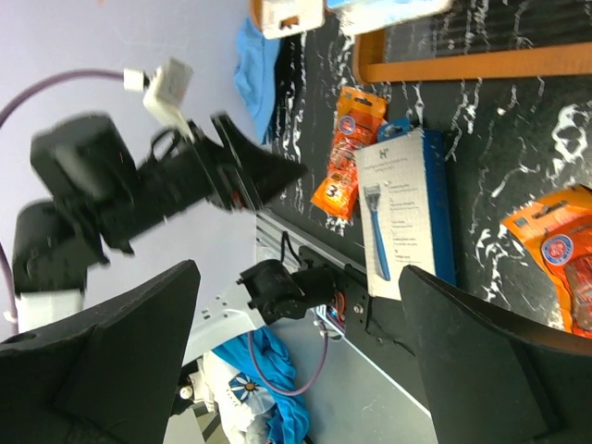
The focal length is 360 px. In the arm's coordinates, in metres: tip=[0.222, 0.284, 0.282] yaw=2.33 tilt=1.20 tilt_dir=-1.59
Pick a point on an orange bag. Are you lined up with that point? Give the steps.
Orange bag: pixel (361, 110)
Where the gripper would land if lowered vertically: right of the picture
Error right in the picture ≈ -0.266 m
Error up in the picture ≈ 0.116 m
Picture right, in the arm's axes = (cos(yaw), sin(yaw)) = (cos(2.33), sin(2.33)) = (-0.688, 0.725)
Picture up, in the arm's axes = (-sin(yaw), cos(yaw)) = (-0.725, -0.688)
Move = error right × picture right + error up × picture up = -0.266 × (-0.688, 0.725) + 0.116 × (-0.725, -0.688) = (0.099, -0.273) m
Target = tip + move = (0.222, 0.284) + (0.099, -0.273) = (0.321, 0.011) m
Distance to move = √(0.099² + (-0.273)²) = 0.290 m
Lined up (within 0.02 m)? 0.290 ≥ 0.02, so no
